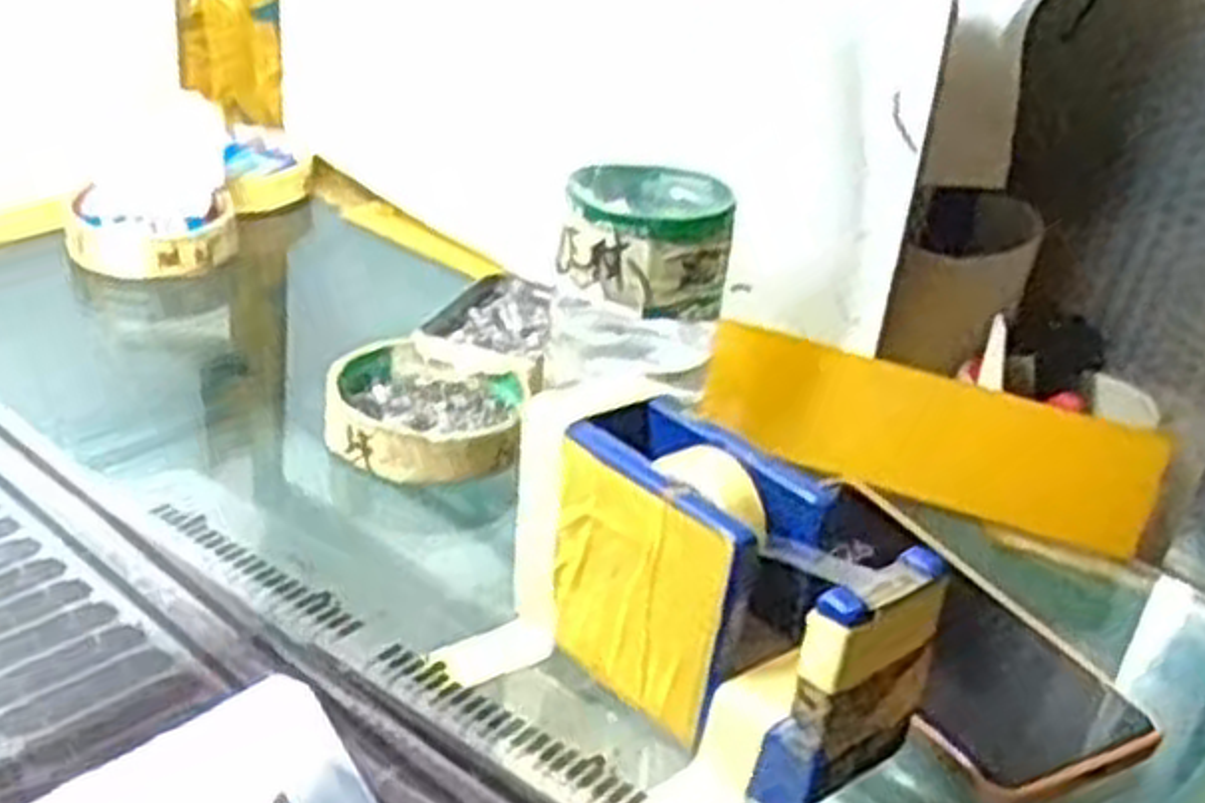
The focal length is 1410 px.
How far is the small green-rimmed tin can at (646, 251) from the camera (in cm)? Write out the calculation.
Edge pixels: (557, 244), (732, 244)
Physical span ≈ 6.6 cm
Span in pixels = 732 - 557 = 175 px
Depth = focal length × physical span / span in pixels = 1410 × 6.6 / 175 = 53.2 cm
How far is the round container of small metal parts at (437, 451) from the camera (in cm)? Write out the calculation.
Edge pixels: (323, 396), (527, 396)
Physical span ≈ 8.3 cm
Span in pixels = 527 - 323 = 204 px
Depth = focal length × physical span / span in pixels = 1410 × 8.3 / 204 = 57.4 cm
